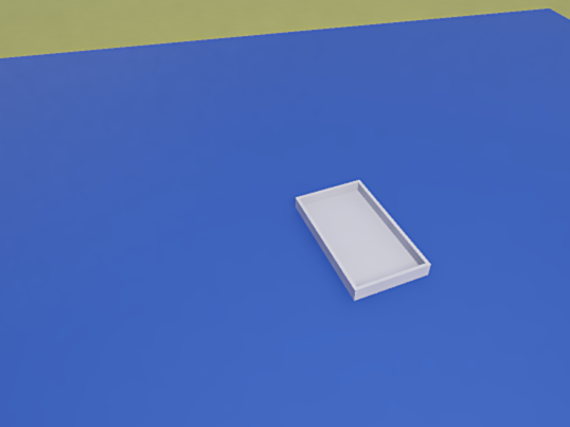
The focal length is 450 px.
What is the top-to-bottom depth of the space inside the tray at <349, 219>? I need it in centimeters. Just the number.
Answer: 1
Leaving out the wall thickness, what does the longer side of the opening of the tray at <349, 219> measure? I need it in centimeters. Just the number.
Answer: 10
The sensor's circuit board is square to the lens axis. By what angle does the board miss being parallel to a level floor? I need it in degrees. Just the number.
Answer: 48
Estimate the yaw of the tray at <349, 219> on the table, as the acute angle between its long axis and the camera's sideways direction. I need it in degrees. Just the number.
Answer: 69
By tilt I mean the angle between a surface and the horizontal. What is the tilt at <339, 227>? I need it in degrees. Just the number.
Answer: 0
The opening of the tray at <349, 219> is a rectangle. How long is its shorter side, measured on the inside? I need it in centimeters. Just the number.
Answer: 6
